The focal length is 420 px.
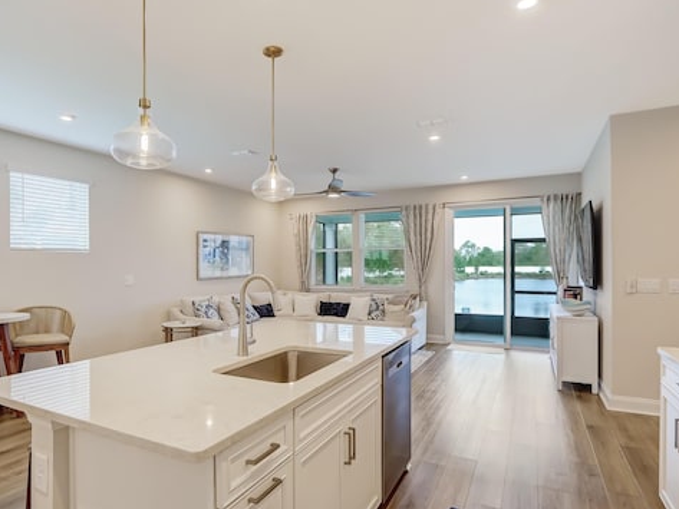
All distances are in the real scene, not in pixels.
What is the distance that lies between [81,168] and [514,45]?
4415mm

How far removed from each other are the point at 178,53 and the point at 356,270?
5.70 m

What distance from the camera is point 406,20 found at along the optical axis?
2.36 meters

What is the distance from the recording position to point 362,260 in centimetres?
791

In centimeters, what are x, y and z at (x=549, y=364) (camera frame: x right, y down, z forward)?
(276, 148, 586)

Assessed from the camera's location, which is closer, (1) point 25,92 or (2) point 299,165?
(1) point 25,92

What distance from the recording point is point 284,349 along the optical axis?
2.20 m

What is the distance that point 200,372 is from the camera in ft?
5.53

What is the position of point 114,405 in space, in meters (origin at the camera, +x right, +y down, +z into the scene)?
(-0.73, 0.49, 1.27)

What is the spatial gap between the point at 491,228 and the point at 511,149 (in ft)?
7.69

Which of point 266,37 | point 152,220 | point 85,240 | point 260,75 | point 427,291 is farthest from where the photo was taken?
point 427,291

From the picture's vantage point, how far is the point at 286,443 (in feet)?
4.48

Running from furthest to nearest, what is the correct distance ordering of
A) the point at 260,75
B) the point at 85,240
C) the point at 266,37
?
1. the point at 85,240
2. the point at 260,75
3. the point at 266,37

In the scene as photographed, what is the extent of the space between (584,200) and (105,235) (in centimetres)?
629

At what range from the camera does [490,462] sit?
2945mm

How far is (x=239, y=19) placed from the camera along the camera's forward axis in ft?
7.40

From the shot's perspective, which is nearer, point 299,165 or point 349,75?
point 349,75

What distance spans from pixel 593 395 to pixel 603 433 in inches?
45.2

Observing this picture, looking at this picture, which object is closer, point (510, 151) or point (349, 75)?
point (349, 75)

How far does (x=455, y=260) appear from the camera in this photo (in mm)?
7418

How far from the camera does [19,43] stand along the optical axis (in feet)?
7.77

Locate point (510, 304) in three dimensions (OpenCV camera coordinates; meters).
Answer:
(2.69, 0.81, 7.00)

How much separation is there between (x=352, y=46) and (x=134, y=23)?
126cm
